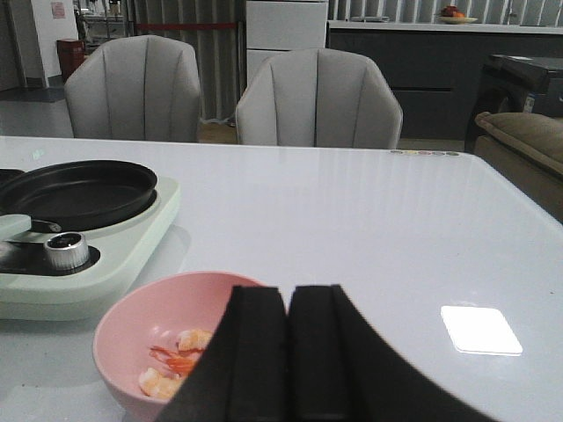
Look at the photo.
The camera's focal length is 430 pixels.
How much farther off is the surface at column 378, row 139 than the surface at column 155, row 395, in m?
0.934 m.

Let me know the depth of the surface at column 301, row 122. Give it in m.
1.337 m.

Which object lies further away from the lens, the surface at column 391, row 305 or the surface at column 176, row 193?
The surface at column 176, row 193.

Determine whether the surface at column 519, row 410 is located at a distance greater than 0.2 m from the camera. Yes or no?
Yes.

Depth to the surface at column 281, row 328, please. Give it in m.
0.094 m.

how far between the surface at column 519, row 410 and the surface at column 301, row 122
Give it in m.
1.099 m.

